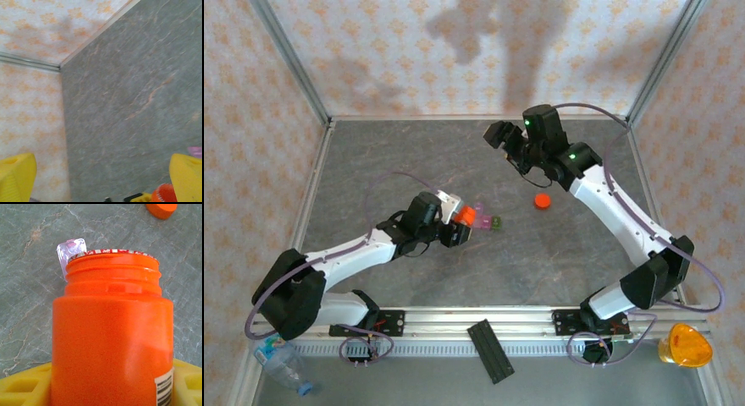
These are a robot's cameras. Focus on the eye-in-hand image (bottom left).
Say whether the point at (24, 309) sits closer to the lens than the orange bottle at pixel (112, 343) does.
No
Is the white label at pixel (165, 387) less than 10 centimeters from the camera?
Yes
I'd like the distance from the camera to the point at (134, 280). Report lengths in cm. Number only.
6.0
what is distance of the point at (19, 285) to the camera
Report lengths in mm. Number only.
178
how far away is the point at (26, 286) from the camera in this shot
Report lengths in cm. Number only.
18.0
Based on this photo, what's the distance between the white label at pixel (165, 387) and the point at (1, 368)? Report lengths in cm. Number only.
14.9
